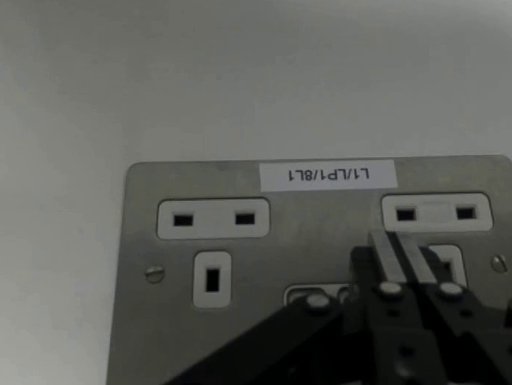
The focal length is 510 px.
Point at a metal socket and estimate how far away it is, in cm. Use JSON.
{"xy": [318, 235], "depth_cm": 18.2}
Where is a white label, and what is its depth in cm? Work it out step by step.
Pixel: (329, 175)
Endpoints: (259, 177), (396, 173)
Apparent size = √((396 - 259)² + (177 - 173)²) = 137 px
Actual size ≈ 5.2 cm
Depth = focal length × actual size / apparent size = 510 × 5.2 / 137 = 19.4 cm
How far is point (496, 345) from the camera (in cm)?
9.9
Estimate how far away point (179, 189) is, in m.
0.187
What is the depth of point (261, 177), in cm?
19.0
